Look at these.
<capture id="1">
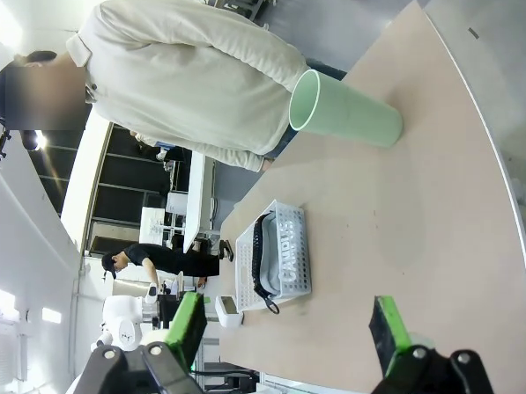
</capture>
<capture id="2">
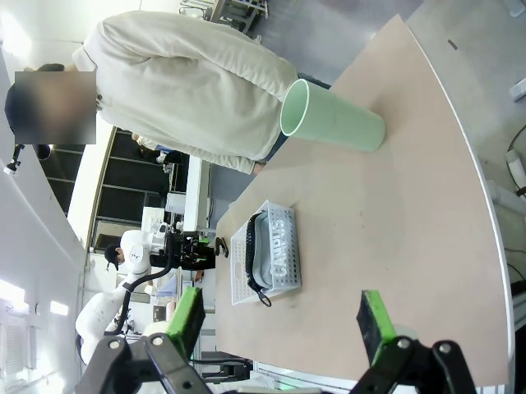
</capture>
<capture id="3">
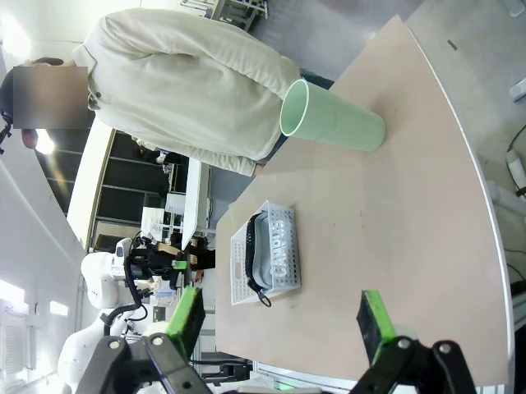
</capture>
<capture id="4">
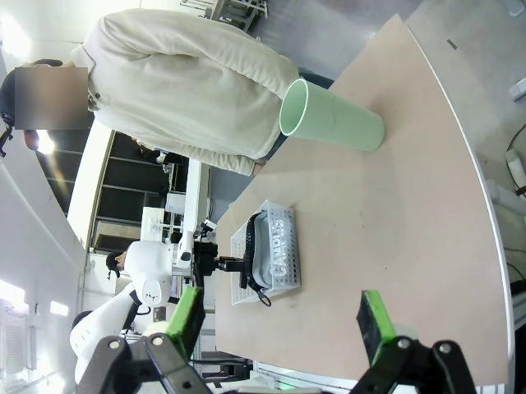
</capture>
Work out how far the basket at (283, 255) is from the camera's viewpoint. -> It's 60.1 cm away.
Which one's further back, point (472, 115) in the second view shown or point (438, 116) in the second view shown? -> Farther: point (472, 115) in the second view shown
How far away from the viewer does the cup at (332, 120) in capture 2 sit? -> Roughly 36.4 cm.
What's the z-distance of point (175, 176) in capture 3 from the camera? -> Somewhere near 486.4 cm.
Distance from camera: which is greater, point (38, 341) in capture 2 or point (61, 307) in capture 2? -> It would be point (61, 307) in capture 2.
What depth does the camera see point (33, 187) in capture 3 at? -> Around 327.8 cm.
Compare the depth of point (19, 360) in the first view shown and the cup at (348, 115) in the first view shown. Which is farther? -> Point (19, 360) in the first view shown is more distant.
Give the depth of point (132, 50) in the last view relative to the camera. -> 61.1 cm.
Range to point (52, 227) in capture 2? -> 380.9 cm.
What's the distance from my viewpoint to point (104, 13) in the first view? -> About 55.2 cm.
